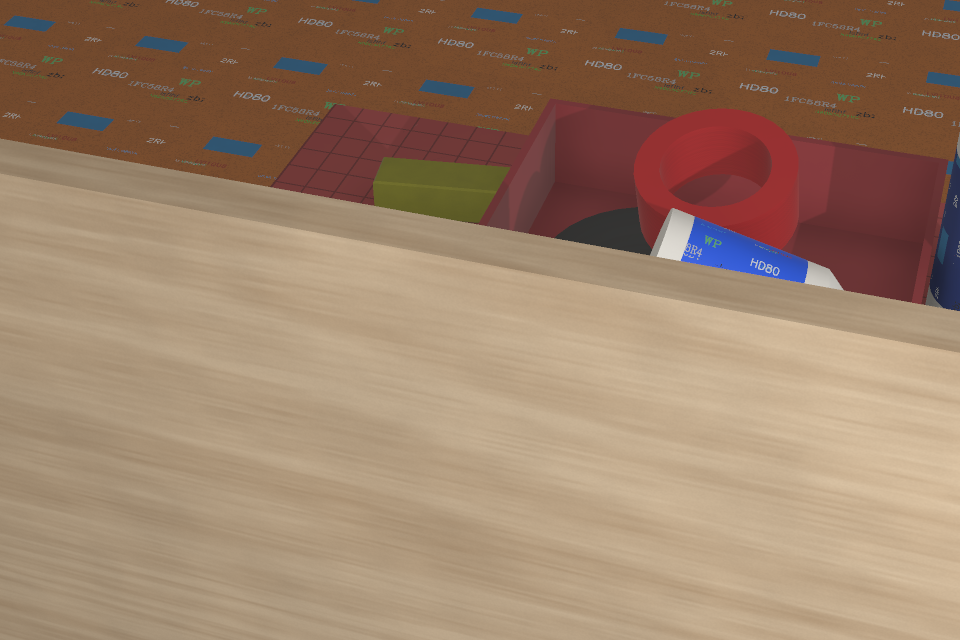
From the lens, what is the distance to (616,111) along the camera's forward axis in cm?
119.6

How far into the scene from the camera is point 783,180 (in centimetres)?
105.3

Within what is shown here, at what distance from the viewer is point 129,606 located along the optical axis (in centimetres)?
69.1

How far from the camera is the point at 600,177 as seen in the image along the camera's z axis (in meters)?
1.236

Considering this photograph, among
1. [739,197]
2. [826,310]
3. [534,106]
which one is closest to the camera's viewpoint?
[826,310]

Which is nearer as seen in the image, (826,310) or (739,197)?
(826,310)

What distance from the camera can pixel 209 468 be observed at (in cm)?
61.4

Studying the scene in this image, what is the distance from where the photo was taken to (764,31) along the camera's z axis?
334.6cm

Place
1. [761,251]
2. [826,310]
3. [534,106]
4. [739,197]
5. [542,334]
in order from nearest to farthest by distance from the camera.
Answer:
[826,310] → [542,334] → [761,251] → [739,197] → [534,106]

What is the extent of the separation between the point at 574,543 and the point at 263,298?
0.143 meters

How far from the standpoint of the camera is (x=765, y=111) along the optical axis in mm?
3096

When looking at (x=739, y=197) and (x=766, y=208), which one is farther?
(x=739, y=197)

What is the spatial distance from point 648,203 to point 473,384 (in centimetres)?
54.3

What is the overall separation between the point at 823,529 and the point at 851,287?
637mm

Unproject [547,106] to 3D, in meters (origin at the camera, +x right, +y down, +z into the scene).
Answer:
(0.052, -0.164, 1.204)

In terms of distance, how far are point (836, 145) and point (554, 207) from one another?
0.219 meters

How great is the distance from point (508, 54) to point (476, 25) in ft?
0.476

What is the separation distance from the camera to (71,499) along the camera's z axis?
0.657m

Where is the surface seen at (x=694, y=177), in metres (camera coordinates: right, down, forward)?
(0.154, -0.103, 1.131)

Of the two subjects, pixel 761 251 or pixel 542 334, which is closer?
pixel 542 334

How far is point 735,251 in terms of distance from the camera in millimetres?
997

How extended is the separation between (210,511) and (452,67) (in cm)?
269.5

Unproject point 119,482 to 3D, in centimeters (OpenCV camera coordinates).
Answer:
(-14.7, 6.6, 63.9)
